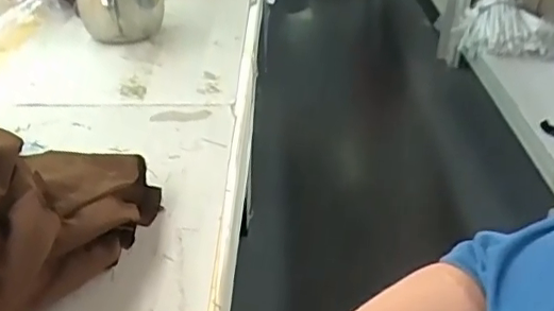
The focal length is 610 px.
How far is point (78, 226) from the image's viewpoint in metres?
0.486

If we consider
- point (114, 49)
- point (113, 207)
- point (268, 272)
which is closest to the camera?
point (113, 207)

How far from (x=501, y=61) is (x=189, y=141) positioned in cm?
213.1

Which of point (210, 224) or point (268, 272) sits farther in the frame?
point (268, 272)

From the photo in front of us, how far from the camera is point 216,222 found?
1.916ft

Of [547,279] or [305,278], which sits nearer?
[547,279]

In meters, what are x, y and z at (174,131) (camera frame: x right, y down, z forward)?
(-0.121, -0.029, 0.713)

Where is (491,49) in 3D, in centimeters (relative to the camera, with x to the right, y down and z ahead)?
(90.3, -45.0, 268.1)

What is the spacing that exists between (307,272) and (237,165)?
1208 mm

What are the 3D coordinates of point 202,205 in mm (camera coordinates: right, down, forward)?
(-74, 49, 599)

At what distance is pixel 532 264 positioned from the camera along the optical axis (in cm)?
31.9

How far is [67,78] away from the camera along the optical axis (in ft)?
2.664

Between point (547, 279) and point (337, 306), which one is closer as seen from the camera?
point (547, 279)

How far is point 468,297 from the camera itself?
0.331 m

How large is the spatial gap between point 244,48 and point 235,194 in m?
0.342

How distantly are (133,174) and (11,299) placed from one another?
7.65 inches

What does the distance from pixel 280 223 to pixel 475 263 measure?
4.443 ft

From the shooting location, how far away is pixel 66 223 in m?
0.481

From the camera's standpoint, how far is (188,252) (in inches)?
21.34

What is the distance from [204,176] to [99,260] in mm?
163

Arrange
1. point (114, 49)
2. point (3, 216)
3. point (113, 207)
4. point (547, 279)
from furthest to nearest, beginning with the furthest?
point (114, 49) > point (113, 207) > point (3, 216) > point (547, 279)

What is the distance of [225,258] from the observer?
0.544 metres

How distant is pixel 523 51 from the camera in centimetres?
265.3
